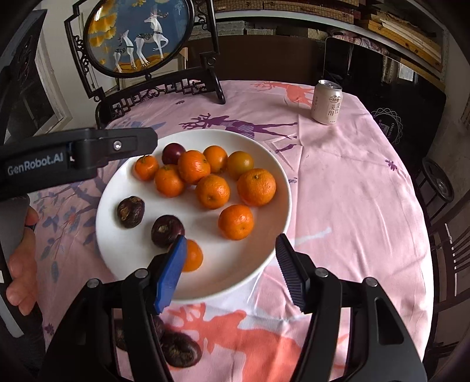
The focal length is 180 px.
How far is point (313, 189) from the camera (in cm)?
23.4
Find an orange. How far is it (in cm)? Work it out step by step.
Pixel: (236, 222)
Edges: (228, 206), (244, 238)
Span in pixels = sqrt((244 - 228)^2 + (238 - 206)^2) = 36 px
Real span ≈ 3.9 cm
Distance = focal length * real span / span in pixels = 180 * 3.9 / 36 = 19.5 cm
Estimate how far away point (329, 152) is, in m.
0.27
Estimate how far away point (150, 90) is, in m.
0.42
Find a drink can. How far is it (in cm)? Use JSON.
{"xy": [327, 102], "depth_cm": 29.9}
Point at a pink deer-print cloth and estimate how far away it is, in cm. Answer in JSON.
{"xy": [352, 190], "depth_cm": 22.5}
